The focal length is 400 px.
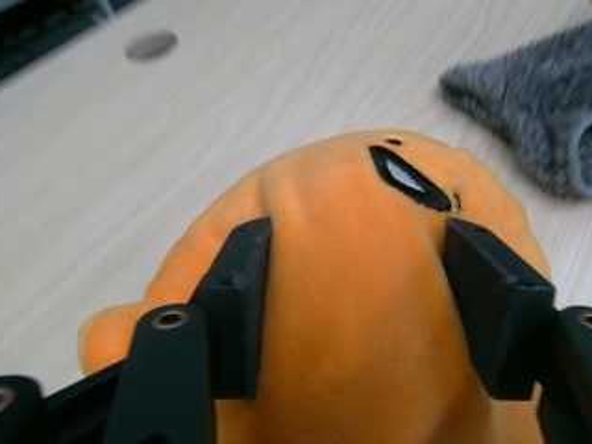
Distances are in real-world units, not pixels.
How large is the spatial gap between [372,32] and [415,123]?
4.72 inches

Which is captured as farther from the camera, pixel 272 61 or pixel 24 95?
pixel 24 95

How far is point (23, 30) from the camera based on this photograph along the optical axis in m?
1.981

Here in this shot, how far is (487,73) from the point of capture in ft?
0.798

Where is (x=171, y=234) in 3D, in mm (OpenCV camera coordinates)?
(-75, 7, 247)

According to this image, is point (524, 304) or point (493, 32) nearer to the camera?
point (524, 304)

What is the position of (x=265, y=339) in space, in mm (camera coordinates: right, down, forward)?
(-6, 25, 85)

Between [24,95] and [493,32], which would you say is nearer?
[493,32]

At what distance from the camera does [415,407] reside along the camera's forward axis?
0.076 m

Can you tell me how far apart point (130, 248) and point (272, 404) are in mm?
190

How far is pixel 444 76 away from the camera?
260 mm

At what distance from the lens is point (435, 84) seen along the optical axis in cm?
28.7

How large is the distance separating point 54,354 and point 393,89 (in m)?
0.268

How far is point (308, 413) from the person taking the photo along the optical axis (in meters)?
0.079

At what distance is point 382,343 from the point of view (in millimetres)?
78

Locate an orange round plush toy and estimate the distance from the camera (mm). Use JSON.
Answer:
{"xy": [346, 306], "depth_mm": 81}

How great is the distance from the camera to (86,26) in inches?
75.83

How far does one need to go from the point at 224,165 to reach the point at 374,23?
7.64 inches
